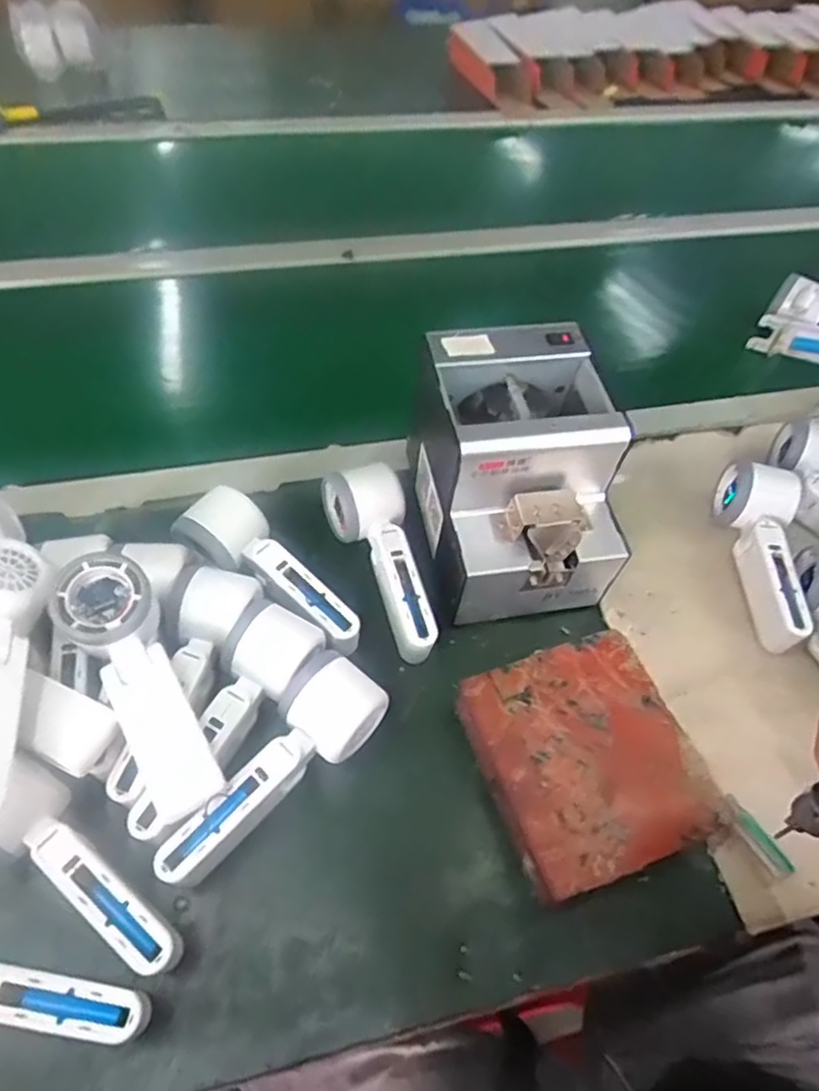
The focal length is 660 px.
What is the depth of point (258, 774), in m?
0.397
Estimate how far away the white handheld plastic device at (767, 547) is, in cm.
55.2
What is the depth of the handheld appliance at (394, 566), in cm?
50.8
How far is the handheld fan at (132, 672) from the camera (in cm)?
41.3
